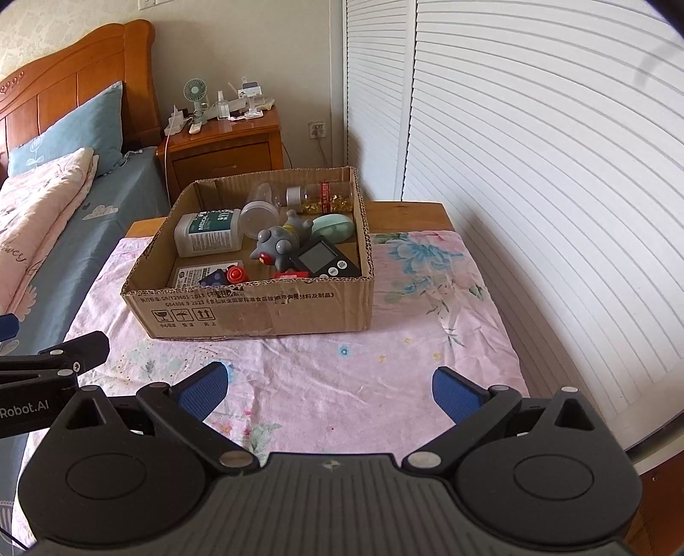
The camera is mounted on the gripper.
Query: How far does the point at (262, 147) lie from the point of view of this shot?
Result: 108 cm
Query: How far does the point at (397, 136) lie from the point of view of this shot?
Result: 84 cm
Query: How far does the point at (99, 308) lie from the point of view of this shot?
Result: 37 cm
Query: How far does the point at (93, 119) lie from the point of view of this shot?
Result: 83 cm
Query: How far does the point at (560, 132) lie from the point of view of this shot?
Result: 29 cm
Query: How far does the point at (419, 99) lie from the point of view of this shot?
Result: 62 cm
